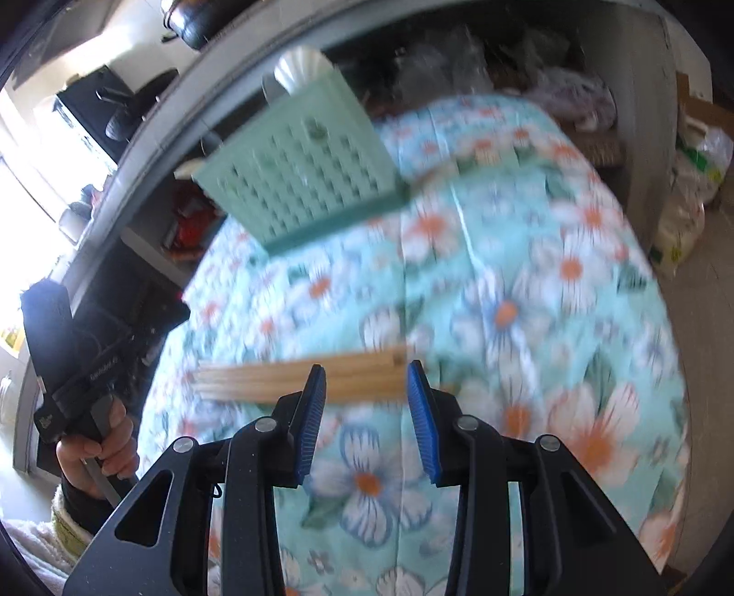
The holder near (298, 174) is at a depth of 23.2 centimetres.
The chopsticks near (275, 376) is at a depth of 20.3 centimetres.
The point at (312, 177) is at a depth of 23.4 centimetres.
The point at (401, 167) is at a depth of 28.5 centimetres.
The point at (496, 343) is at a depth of 14.6 centimetres.
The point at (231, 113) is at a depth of 38.3 centimetres.
